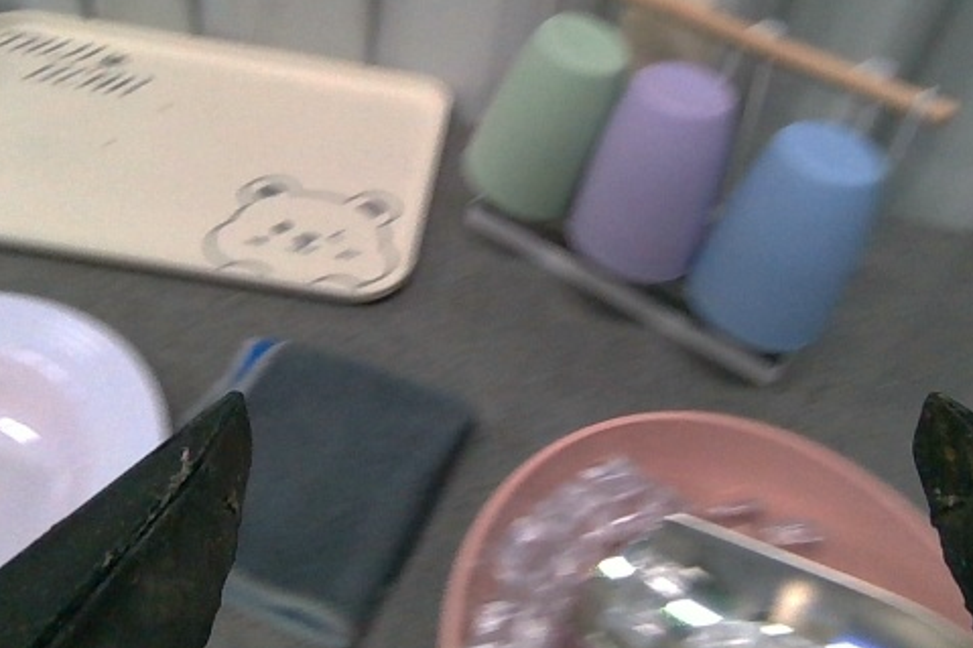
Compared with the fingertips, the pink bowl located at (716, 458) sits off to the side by 81 millimeters to the right.
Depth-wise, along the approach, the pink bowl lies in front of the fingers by 165 millimeters.
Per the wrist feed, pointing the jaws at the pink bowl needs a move down.
